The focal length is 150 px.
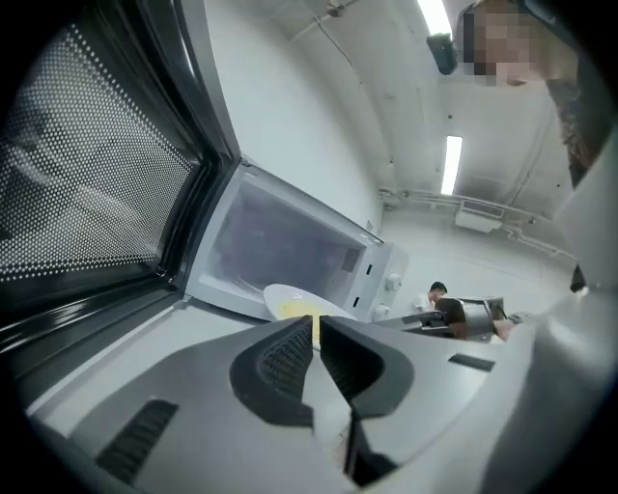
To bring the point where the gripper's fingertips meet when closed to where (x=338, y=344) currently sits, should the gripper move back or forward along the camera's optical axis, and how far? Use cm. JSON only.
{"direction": "back", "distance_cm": 2.8}

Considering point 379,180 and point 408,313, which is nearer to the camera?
point 408,313

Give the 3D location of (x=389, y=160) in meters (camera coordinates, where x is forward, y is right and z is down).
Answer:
(2.197, 1.397, -1.551)

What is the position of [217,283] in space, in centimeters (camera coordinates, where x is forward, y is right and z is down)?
(22.7, -16.3, 6.3)

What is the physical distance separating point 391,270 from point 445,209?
13.345 feet

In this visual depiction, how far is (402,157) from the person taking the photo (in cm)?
219.1

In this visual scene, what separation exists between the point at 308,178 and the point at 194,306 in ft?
5.449

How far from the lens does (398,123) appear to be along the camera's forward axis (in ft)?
5.406

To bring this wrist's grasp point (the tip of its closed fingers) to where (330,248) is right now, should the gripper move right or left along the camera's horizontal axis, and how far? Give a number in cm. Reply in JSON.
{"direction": "right", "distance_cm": 5.1}

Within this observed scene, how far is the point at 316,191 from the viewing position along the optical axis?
1727mm

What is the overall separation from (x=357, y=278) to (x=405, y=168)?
3134 millimetres

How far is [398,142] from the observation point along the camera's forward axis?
76.47 inches

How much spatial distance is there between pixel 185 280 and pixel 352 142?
2.659 m

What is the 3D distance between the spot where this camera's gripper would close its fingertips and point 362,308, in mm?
234

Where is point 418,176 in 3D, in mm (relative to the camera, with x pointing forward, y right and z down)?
(2357, 2139, -1426)

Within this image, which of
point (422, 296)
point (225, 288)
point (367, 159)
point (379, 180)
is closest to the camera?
point (225, 288)

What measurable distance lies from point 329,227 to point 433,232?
3850 mm

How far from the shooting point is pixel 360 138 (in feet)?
6.780

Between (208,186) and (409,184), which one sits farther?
(409,184)

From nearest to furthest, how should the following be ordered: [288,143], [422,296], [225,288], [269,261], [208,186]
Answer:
[208,186], [225,288], [269,261], [288,143], [422,296]

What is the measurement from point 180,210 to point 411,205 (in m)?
4.359

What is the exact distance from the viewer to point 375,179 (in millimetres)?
2847

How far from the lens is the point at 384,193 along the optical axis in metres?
3.130

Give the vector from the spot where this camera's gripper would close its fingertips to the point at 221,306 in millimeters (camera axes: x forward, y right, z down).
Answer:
(100, -155, 44)

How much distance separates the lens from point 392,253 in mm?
300

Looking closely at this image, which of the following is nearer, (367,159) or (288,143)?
(288,143)

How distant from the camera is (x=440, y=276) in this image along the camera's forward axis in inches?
98.63
